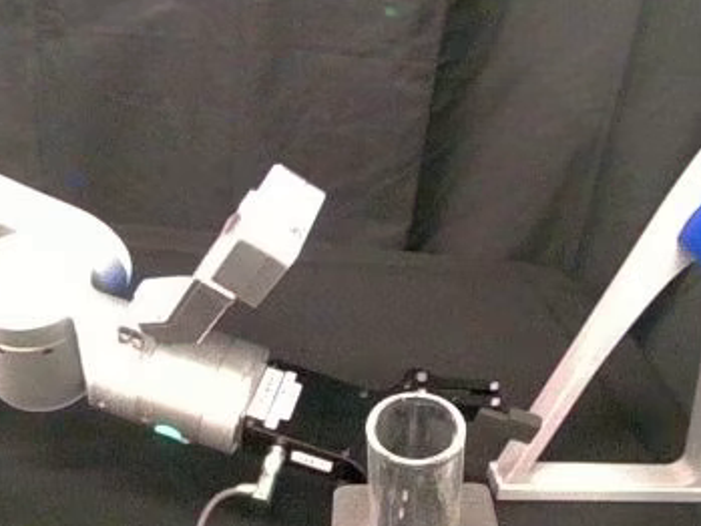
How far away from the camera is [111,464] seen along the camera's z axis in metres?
0.514

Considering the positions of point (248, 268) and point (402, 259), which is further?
point (402, 259)

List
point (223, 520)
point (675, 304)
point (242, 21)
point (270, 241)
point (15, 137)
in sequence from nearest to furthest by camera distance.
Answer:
point (270, 241) → point (223, 520) → point (242, 21) → point (15, 137) → point (675, 304)

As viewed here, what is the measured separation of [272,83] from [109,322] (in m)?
0.442

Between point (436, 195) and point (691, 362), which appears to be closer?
point (436, 195)

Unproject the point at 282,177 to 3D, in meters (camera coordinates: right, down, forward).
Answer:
(-0.026, -0.033, 0.305)

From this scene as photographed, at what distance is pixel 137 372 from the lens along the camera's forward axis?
38.6cm

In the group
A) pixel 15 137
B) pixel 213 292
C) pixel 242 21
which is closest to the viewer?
pixel 213 292

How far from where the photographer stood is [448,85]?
78.5 centimetres

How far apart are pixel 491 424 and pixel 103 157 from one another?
54.8 cm

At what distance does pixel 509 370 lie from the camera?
27.26 inches

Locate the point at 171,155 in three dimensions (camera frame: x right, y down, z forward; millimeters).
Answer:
(-185, -111, 817)

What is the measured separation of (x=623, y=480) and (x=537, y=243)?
1.172ft

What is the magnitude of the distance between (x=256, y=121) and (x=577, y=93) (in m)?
0.321

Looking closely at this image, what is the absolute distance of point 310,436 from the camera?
1.283ft

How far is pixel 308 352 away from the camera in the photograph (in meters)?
0.678

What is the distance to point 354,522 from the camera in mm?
163

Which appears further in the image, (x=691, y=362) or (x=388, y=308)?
(x=691, y=362)

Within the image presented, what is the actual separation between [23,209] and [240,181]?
0.415 metres

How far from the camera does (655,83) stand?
77.4cm

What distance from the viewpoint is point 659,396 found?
691 millimetres

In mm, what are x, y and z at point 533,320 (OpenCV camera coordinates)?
(178, 56, 772)

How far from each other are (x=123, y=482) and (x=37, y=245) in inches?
7.16
